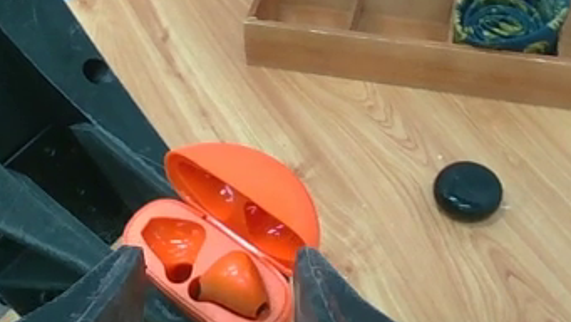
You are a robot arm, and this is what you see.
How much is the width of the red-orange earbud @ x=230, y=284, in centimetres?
1.6 centimetres
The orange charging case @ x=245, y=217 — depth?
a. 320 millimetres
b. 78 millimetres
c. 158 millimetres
c
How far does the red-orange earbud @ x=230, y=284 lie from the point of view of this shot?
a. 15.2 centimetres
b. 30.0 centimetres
a
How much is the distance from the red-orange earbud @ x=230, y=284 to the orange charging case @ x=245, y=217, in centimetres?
1.7 centimetres
